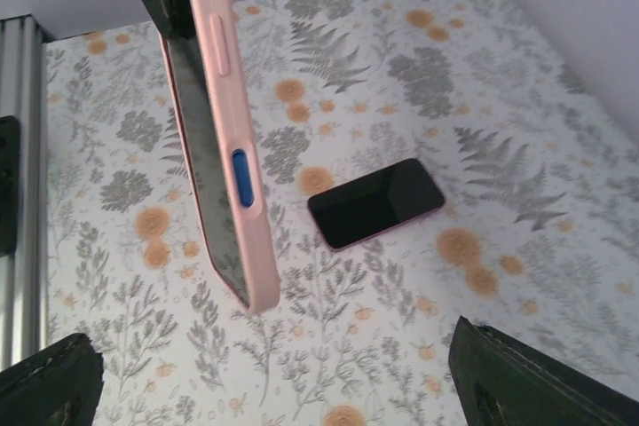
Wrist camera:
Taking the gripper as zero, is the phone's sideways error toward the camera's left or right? Right.
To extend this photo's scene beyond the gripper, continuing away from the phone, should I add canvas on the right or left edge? Left.
